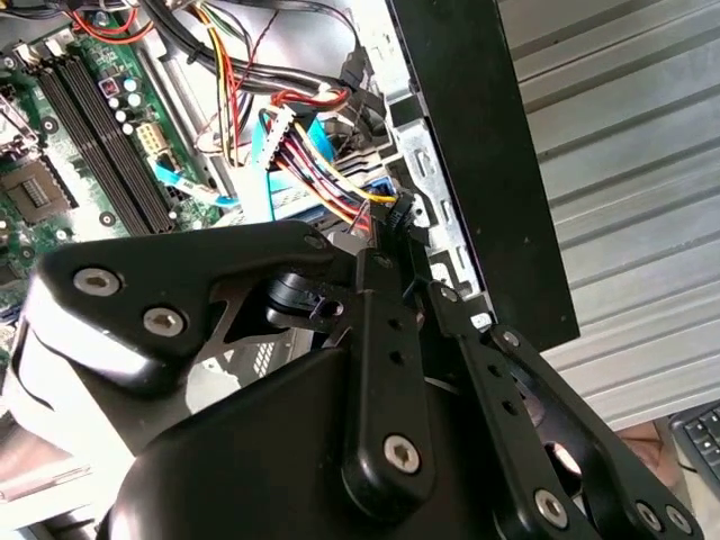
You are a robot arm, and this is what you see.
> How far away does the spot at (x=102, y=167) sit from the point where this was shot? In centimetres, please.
32.8 cm
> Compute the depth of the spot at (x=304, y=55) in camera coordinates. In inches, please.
12.5 in
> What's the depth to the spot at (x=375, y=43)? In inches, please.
6.6 in
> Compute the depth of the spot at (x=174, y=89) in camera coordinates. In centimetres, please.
32.5 cm
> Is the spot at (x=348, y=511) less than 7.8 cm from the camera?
yep
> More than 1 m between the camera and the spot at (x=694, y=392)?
nope
